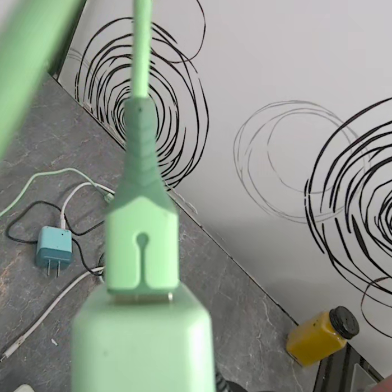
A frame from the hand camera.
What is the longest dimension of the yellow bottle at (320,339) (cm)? About 11.2 cm.
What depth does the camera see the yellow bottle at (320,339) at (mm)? The depth is 553 mm.
